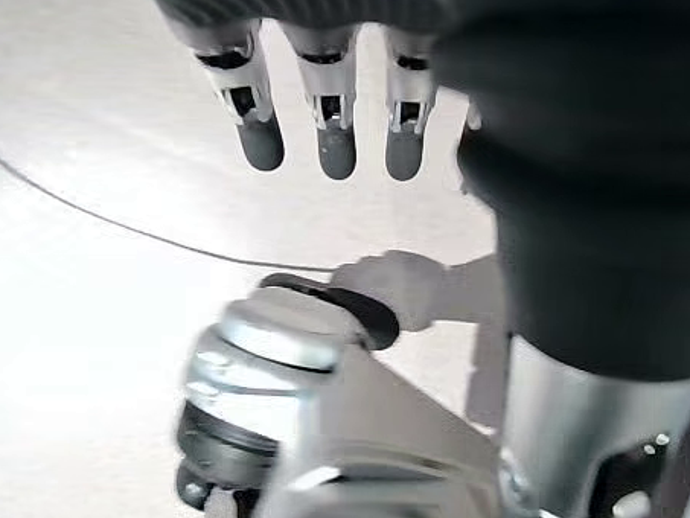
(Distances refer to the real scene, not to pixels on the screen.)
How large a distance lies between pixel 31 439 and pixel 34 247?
25.1cm

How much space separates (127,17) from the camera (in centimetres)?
63.7

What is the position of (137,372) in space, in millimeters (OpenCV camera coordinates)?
(-277, 153, 623)

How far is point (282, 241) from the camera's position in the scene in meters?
0.657

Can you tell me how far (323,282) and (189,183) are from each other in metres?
0.221

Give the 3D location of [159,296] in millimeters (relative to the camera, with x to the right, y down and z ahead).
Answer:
(-250, 51, 632)

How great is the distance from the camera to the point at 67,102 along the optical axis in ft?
2.069

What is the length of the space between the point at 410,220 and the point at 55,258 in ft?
1.569

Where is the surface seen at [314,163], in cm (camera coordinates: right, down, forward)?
(-4.3, -13.2, 66.7)

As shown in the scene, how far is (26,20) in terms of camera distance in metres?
0.629

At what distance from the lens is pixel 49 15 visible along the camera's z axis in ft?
2.071

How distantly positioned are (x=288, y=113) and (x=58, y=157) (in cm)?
30.0

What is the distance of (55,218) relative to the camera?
625 millimetres

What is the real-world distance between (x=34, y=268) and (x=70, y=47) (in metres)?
0.284

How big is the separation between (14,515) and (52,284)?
31.0 centimetres

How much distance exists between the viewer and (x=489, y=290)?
0.685 metres

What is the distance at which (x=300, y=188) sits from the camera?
0.666 meters

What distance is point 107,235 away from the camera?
2.066ft
